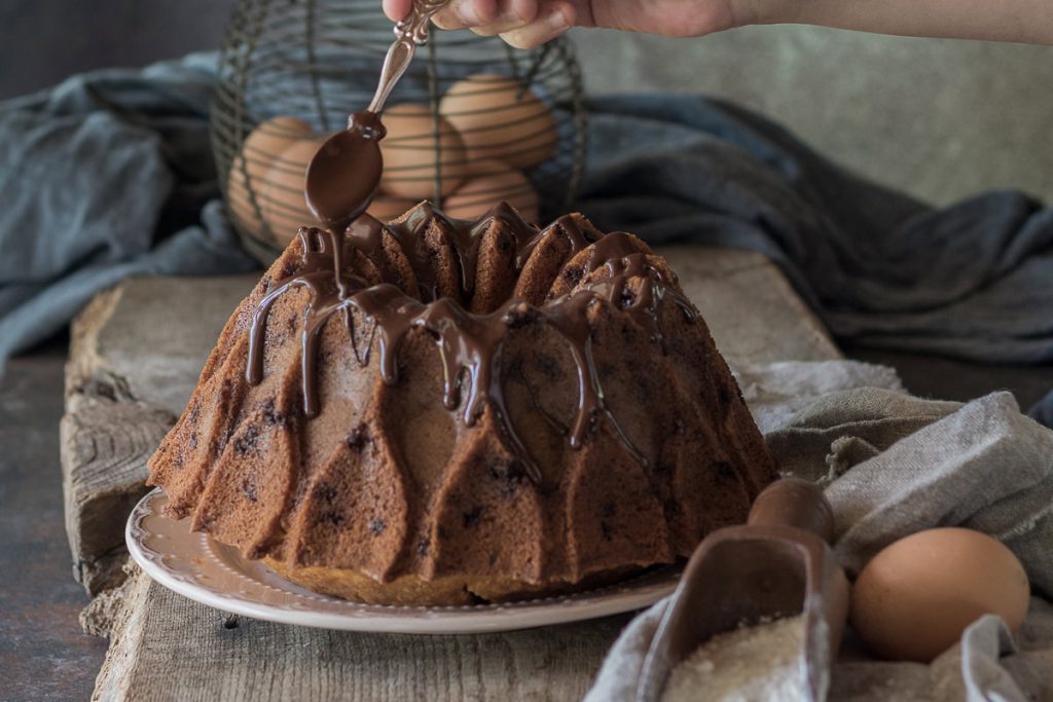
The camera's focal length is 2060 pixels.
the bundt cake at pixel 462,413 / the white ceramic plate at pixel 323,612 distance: 8.4 cm.
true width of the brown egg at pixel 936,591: 3.9 cm.
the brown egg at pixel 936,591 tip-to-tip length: 6.0 cm.
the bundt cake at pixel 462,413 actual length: 20.5 cm.
